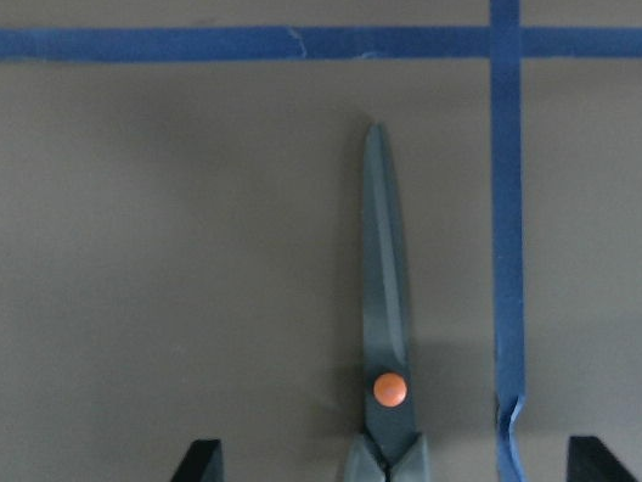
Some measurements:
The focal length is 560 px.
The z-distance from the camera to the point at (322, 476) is seven inches.
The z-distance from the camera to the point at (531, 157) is seven inches.
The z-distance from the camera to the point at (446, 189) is seven inches.
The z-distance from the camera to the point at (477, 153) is seven inches.
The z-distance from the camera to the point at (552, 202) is seven inches.
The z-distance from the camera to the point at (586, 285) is seven inches.
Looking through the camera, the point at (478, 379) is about seven inches away.
